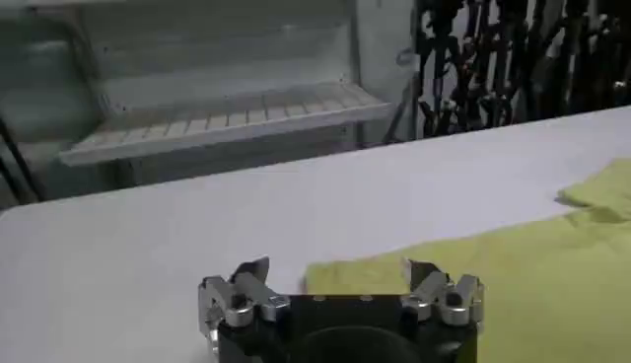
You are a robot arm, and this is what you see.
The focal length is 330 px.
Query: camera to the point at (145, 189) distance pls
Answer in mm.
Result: roughly 452 millimetres
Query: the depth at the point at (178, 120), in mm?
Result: roughly 1001 millimetres
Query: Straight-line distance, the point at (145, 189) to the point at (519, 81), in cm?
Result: roughly 140.6 centimetres
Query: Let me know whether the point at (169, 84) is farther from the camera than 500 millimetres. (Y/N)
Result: Y
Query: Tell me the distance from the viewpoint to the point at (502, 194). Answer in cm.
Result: roughly 36.0 centimetres
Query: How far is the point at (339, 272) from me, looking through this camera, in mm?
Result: roughly 275 millimetres
